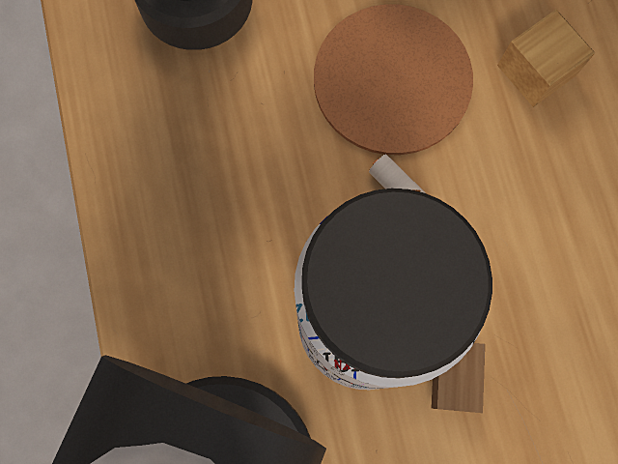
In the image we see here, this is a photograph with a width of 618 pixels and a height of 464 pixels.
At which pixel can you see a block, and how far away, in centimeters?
(462, 384), 38.2 centimeters

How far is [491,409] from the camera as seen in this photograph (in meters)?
0.398

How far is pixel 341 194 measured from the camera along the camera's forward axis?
424mm

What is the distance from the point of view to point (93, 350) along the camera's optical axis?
101.4 cm

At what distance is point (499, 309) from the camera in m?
0.410

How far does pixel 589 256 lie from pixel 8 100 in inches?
36.75

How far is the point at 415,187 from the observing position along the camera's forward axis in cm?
41.2

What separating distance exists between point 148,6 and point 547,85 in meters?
0.227

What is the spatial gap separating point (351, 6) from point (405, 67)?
0.053 metres

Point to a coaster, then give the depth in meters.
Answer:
(393,79), 0.435 meters

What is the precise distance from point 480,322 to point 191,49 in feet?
0.867

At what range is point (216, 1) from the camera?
16.22 inches

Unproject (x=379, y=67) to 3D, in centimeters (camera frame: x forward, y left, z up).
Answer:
(43.7, -4.2, 9.8)

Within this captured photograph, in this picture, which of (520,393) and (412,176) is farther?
(412,176)

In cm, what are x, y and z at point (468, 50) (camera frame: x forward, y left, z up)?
(44.4, -9.7, 10.9)

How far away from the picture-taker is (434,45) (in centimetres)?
44.0

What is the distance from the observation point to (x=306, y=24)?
17.61 inches

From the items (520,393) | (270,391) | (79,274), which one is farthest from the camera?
(79,274)

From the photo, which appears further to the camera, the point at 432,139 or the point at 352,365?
the point at 432,139
